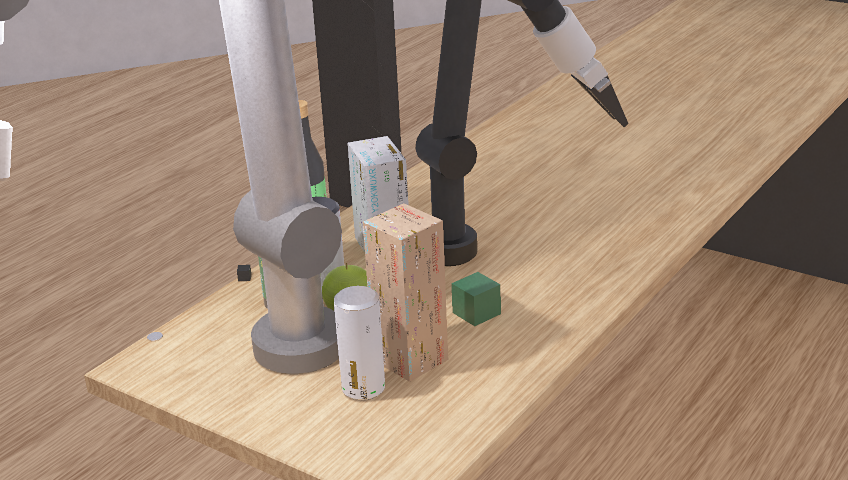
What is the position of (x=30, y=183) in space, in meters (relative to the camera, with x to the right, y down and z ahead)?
(-1.249, -0.179, 3.763)

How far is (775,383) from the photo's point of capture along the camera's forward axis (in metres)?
2.644

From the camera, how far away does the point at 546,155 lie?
203.8 centimetres

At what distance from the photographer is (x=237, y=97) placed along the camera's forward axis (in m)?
1.345

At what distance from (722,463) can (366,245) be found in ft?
4.190

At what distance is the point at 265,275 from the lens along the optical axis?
1463 millimetres

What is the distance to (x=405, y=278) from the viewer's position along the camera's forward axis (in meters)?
1.390

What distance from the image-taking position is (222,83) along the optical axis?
449.7 cm

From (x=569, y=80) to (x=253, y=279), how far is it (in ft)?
3.022

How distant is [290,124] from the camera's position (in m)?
1.355

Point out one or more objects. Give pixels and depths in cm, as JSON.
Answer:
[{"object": "can", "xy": [359, 342], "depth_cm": 138.4}]

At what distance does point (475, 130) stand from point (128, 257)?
1.490 meters

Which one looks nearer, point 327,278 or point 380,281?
point 380,281

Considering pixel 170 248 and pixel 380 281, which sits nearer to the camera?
pixel 380 281

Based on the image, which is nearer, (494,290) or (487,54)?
(494,290)

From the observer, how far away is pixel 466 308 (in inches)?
61.64

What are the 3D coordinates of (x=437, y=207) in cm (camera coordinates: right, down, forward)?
(1.9, -4.6, 168.6)

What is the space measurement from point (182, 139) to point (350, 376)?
276.6 centimetres
